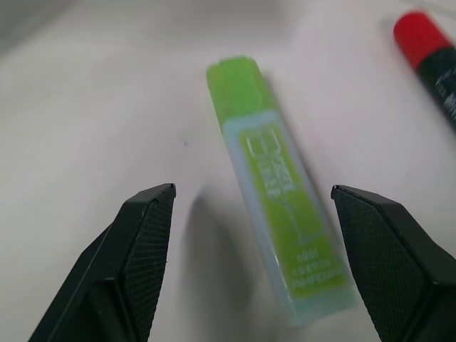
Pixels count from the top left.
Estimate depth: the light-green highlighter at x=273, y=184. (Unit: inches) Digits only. 4.1
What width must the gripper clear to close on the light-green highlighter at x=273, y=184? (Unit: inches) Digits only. 1.0
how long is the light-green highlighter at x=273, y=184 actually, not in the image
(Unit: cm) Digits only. 11.2
